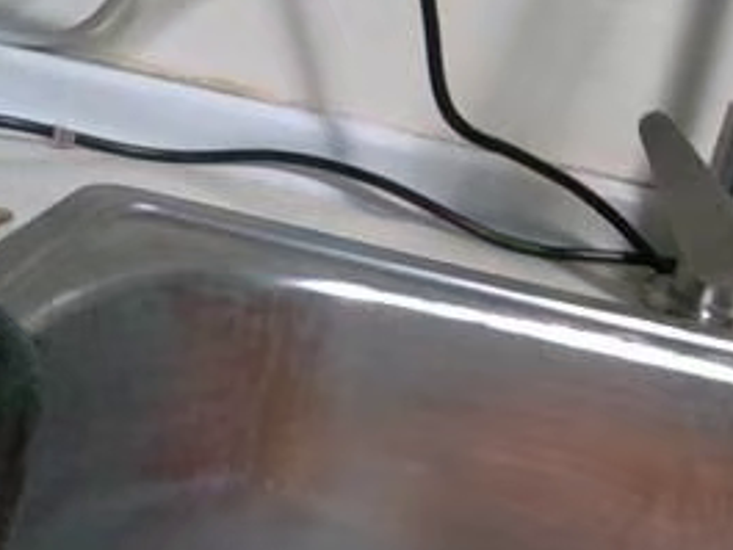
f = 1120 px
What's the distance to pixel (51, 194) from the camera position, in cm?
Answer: About 45.1cm.
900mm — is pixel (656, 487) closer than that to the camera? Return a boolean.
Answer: True
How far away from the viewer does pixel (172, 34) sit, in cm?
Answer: About 52.6cm.
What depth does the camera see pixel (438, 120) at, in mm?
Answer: About 528mm.
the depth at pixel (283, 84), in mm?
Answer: About 530mm.
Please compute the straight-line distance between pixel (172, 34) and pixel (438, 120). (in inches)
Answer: About 5.3in.
